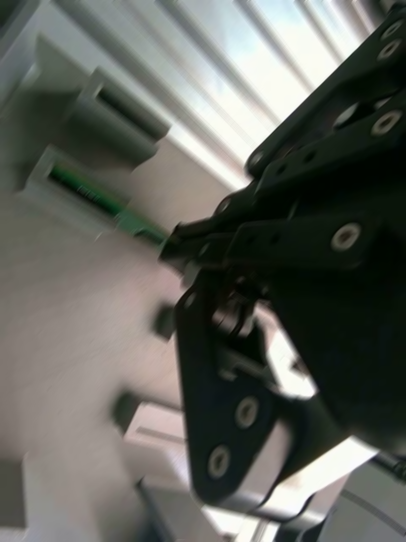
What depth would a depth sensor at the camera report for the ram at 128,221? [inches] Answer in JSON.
{"answer_in": 5.6}
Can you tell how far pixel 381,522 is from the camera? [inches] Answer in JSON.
{"answer_in": 55.6}
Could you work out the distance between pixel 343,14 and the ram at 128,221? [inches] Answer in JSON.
{"answer_in": 8.9}
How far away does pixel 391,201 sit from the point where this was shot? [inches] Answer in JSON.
{"answer_in": 2.6}
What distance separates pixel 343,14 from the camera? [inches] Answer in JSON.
{"answer_in": 9.2}
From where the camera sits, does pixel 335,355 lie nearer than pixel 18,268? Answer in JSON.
{"answer": true}
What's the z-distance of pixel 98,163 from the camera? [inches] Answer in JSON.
{"answer_in": 5.9}
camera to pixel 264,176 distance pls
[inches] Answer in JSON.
{"answer_in": 4.0}
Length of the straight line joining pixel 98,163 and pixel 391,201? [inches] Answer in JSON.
{"answer_in": 4.8}
